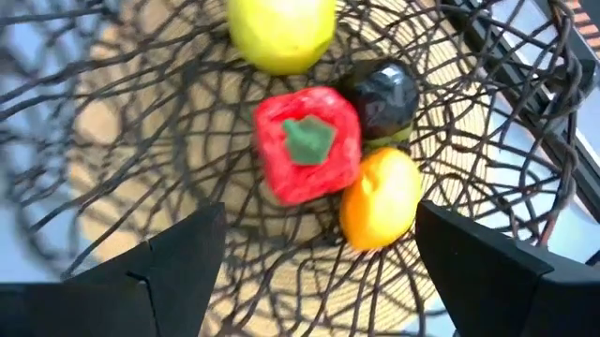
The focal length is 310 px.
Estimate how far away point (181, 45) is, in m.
0.236
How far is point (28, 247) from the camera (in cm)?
23.2
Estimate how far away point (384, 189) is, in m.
0.198
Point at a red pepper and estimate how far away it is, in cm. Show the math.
Pixel: (308, 143)
Opposite edges: (297, 92), (323, 194)
Size in the image = sqrt((323 - 297)**2 + (194 - 92)**2) = 105 px
Real size ~ 6.0 cm
Depth = focal length * real size / size in the image = 310 * 6.0 / 105 = 17.7 cm
